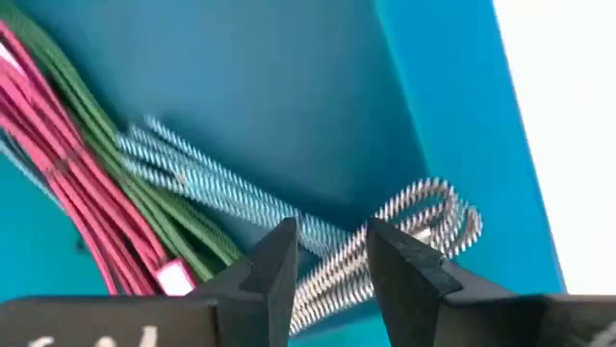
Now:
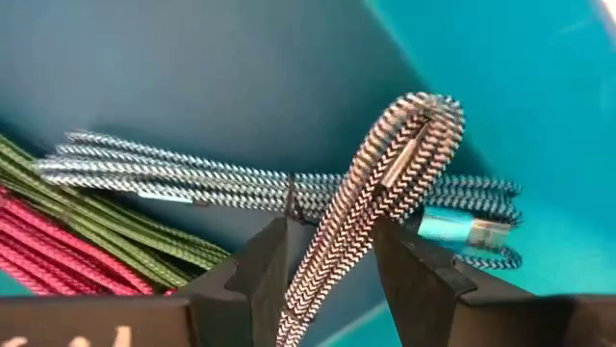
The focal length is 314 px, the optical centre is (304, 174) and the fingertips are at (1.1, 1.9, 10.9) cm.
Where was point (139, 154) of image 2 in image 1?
[192, 159]
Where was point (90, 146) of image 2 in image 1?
[157, 137]
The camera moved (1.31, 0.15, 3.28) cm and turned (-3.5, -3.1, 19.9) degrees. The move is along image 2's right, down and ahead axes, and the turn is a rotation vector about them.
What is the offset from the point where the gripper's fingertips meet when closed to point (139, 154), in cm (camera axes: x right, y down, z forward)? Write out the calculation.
Same point in image 1: (192, 159)
Lens distortion: small
With the camera's turn undone = (192, 159) rotated by (3.5, 3.1, -19.9) degrees = (209, 176)
Shift in x = 209 - 139 = 70 px
Pixels from centre = 209 - 304 = -95 px
Depth = (focal length × move right - pixels from centre × move ahead) / shift = (314 × 1.31 - (-95) × 3.28) / 70 = (411.34 - (-311.6)) / 70 = 722.94 / 70 = 10.3 cm
Right of the camera = (x - centre x) × depth / focal length = (139 - 304) × 10.3 / 314 = -5.4 cm
Down from the camera = (y - centre y) × depth / focal length = (154 - 174) × 10.3 / 314 = -0.7 cm
From the fingertips = (right, down, depth) - fingertips = (-5.4, -0.7, 10.3) - (1.1, 1.9, 10.9) = (-6.5, -2.6, -0.6) cm
Between the fingers? no
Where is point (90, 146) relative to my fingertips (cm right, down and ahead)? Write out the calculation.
Same point in image 1: (157, 137)
Lens distortion: small
With the camera's turn undone = (157, 137) rotated by (3.5, 3.1, -19.9) degrees = (169, 167)
Shift in x = 169 - 90 = 79 px
Pixels from centre = 169 - 304 = -135 px
Depth = (focal length × move right - pixels from centre × move ahead) / shift = (314 × 1.31 - (-135) × 3.28) / 79 = (411.34 - (-442.8)) / 79 = 854.14 / 79 = 10.8 cm
Right of the camera = (x - centre x) × depth / focal length = (90 - 304) × 10.8 / 314 = -7.4 cm
Down from the camera = (y - centre y) × depth / focal length = (146 - 174) × 10.8 / 314 = -1.0 cm
From the fingertips = (right, down, depth) - fingertips = (-7.4, -1.0, 10.8) - (1.1, 1.9, 10.9) = (-8.5, -2.9, -0.1) cm
Between the fingers? no
